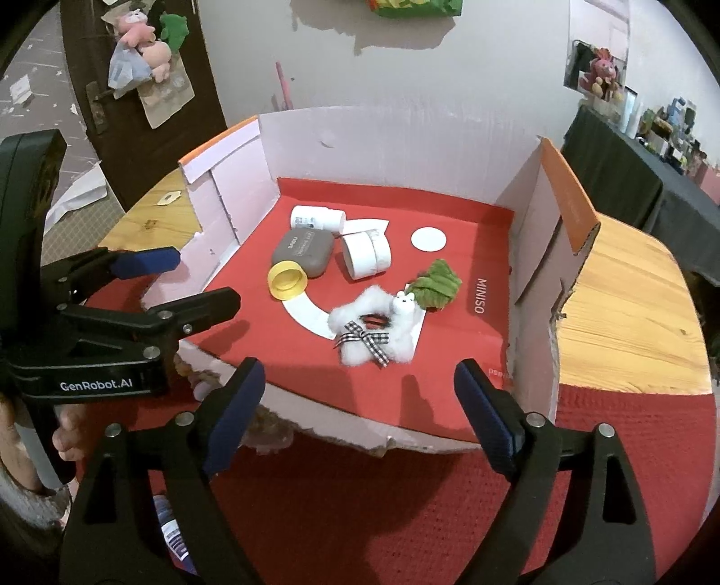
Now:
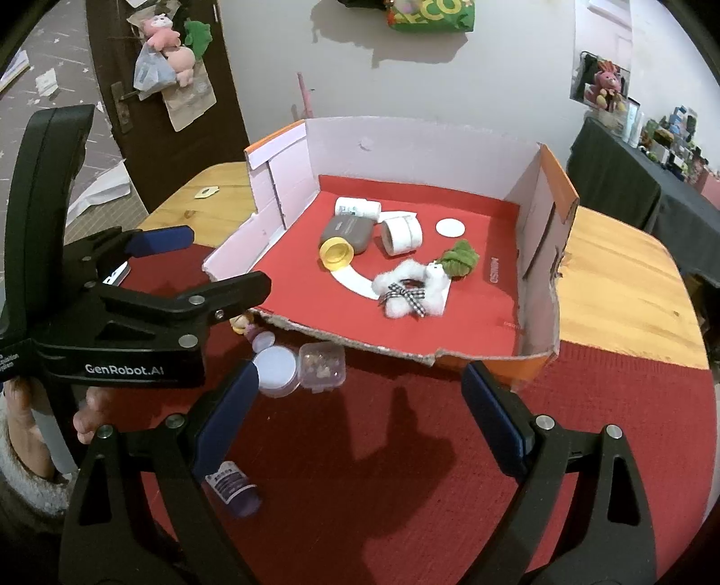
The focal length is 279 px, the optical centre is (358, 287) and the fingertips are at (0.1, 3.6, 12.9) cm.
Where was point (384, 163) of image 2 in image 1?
[350, 161]
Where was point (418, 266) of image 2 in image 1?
[383, 297]
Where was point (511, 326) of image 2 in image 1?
[497, 375]
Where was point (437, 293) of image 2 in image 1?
[405, 335]
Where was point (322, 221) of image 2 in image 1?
[277, 235]
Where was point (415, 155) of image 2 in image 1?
[386, 151]
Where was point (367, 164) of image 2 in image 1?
[331, 163]
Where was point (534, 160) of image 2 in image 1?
[533, 156]
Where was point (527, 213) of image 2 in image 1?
[523, 217]
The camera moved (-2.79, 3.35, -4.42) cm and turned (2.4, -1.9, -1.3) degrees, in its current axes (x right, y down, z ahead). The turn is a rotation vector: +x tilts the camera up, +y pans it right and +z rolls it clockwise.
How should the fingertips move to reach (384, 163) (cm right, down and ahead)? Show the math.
In image 1: (350, 161)
Lens distortion: too large to triangulate
Estimated depth ~ 30.6 cm
Right of the camera ~ 3.1 cm
Down from the camera ~ -14.7 cm
Offset = (right, down, depth) - fingertips = (3.1, -14.7, 30.6) - (0.1, 3.6, 12.9) = (3.0, -18.3, 17.7) cm
Would closing now pinch that exact spot? no
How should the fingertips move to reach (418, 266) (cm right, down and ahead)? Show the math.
In image 1: (383, 297)
Lens distortion: small
Without the rotation = (383, 297) rotated by (-2.4, 1.9, 1.3) degrees = (392, 309)
Shift in y = 309 - 266 = 43 px
Pixels from centre = 309 - 287 = 22 px
Depth = (focal length * move down - pixels from centre * move ahead) / shift = (279 * 3.35 - 22 * (-4.42)) / 43 = (934.65 - (-97.24)) / 43 = 1031.89 / 43 = 24.0 cm
Right of the camera = (x - centre x) * depth / focal length = (418 - 358) * 24.0 / 279 = 5.2 cm
Down from the camera = (y - centre y) * depth / focal length = (266 - 287) * 24.0 / 279 = -1.8 cm
Offset = (right, down, depth) - fingertips = (5.2, -1.8, 24.0) - (0.1, 3.6, 12.9) = (5.1, -5.4, 11.1) cm
Would closing now pinch that exact spot? no
